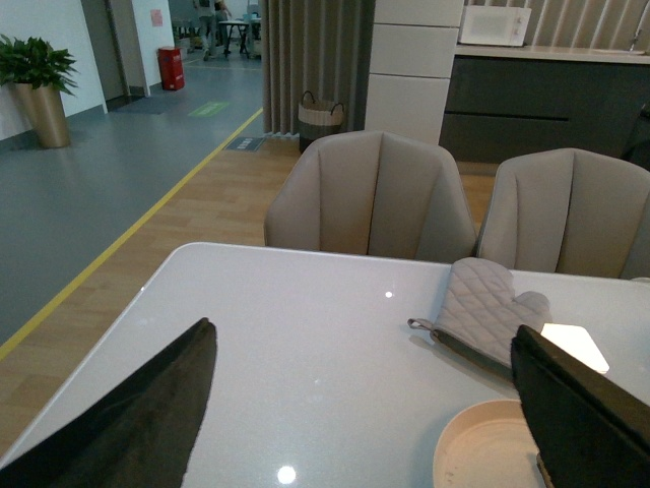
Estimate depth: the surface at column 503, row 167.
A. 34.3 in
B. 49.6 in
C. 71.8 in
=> A. 34.3 in
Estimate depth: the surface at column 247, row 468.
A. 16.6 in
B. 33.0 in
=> A. 16.6 in
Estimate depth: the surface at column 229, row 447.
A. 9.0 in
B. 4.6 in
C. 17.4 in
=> C. 17.4 in
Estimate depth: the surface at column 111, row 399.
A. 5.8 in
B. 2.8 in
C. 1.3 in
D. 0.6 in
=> B. 2.8 in
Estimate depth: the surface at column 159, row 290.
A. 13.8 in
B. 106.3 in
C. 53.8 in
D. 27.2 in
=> D. 27.2 in
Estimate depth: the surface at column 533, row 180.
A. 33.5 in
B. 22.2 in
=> A. 33.5 in
